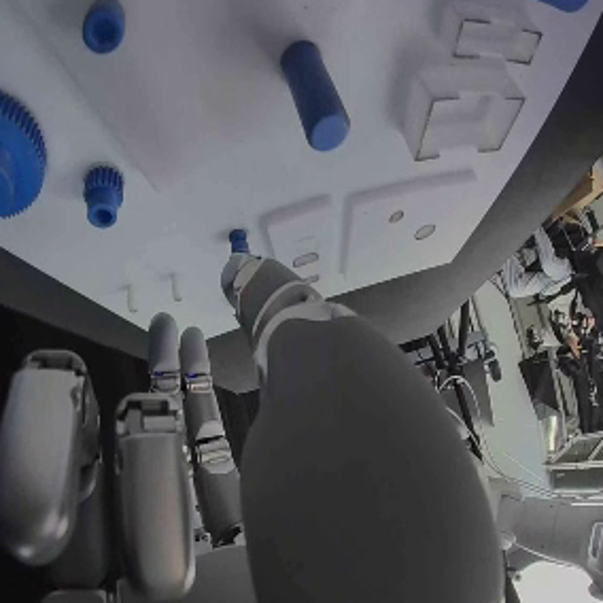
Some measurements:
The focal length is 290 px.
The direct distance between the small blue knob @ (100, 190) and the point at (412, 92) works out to 6.6 inches.
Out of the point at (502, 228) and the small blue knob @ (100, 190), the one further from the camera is the point at (502, 228).
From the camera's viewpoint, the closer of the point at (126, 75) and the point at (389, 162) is the point at (126, 75).
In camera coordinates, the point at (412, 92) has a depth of 5.7 inches.
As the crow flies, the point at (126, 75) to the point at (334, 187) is 5.6 inches.
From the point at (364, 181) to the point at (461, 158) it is 3.3 inches.
